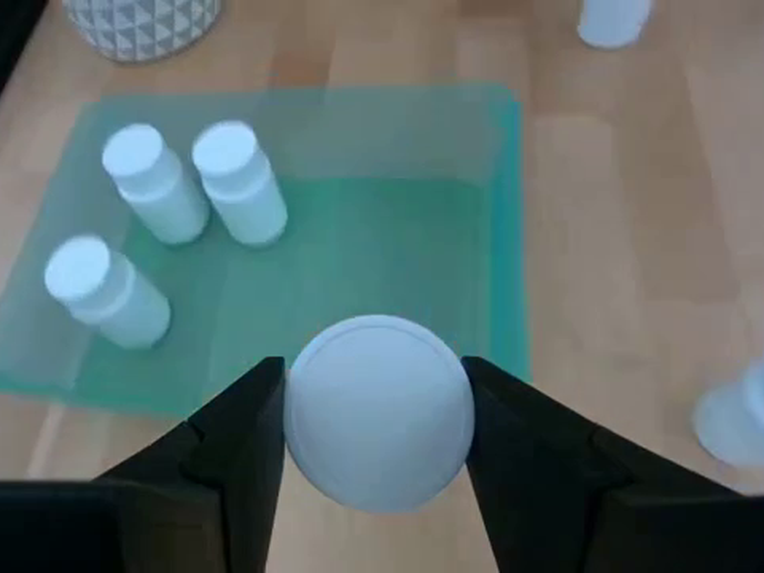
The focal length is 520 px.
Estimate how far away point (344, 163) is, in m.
0.324
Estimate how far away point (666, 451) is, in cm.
23.9
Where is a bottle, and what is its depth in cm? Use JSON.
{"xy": [107, 293], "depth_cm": 25.6}
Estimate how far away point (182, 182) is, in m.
0.300
